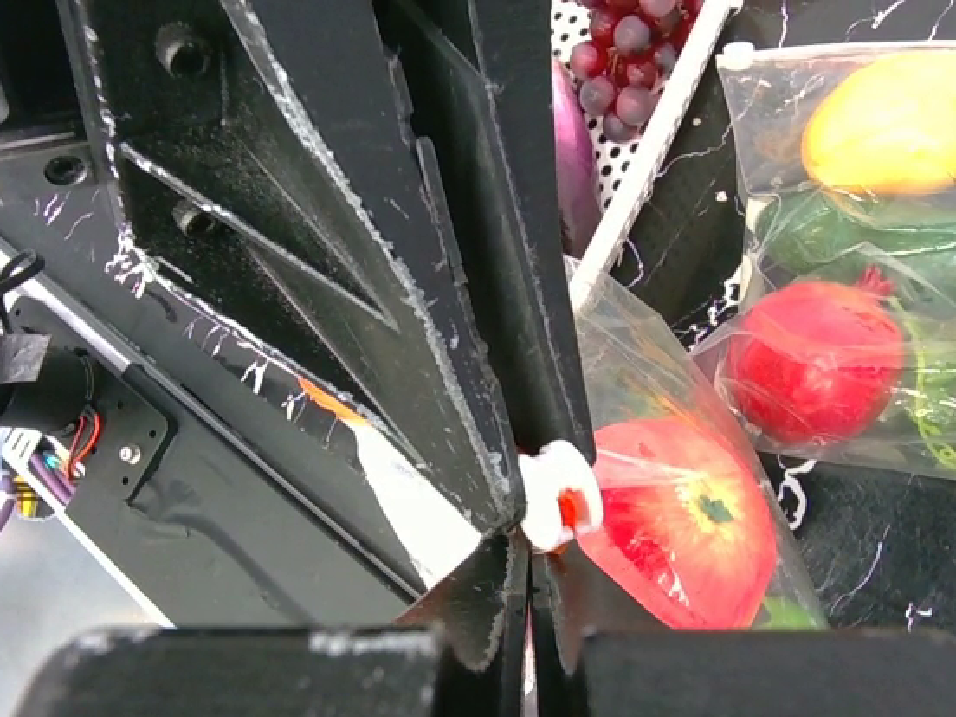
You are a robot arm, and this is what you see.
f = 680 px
Measuring sideways from the red fruit at x=688, y=518, which edge of the frame, right or left, could a ruler reach only in the longest distance?
=> left
Moving straight at a fixed speed, which of the red fruit at x=688, y=518 or the slider at x=556, y=494 would take the camera fewer seconds to touch?
=> the slider
If depth keying removed only the more distant of the slider at x=556, y=494 and the red fruit at x=688, y=518, would the red fruit at x=688, y=518 disappear from the picture?
=> yes
